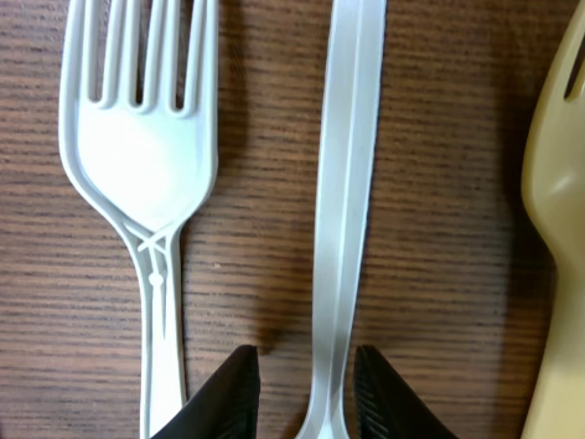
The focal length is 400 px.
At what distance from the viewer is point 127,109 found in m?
0.073

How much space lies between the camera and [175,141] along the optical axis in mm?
74

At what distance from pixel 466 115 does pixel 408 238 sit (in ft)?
0.096

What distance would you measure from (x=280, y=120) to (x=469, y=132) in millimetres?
39

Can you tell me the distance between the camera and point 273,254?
0.094m

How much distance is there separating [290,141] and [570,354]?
0.082m

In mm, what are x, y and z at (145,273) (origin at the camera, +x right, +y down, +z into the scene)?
(-34, 12, 94)

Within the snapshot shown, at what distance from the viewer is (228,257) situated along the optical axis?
9.5cm

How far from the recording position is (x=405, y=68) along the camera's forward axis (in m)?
0.079

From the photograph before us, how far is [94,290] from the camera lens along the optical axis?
0.327 feet

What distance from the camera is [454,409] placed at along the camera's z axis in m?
0.109

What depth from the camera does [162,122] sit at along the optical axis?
0.073m

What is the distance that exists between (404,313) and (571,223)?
1.64 inches

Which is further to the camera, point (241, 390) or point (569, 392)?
point (569, 392)

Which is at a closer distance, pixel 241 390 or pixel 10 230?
pixel 241 390

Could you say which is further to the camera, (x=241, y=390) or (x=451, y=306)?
(x=451, y=306)

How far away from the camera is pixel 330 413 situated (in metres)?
0.105

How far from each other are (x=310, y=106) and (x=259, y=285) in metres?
0.043

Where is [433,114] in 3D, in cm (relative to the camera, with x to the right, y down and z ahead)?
(2.9, -2.2, 8.2)

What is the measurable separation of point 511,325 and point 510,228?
1.07 inches

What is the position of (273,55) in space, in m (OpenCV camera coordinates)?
(-0.004, -0.032, 0.079)
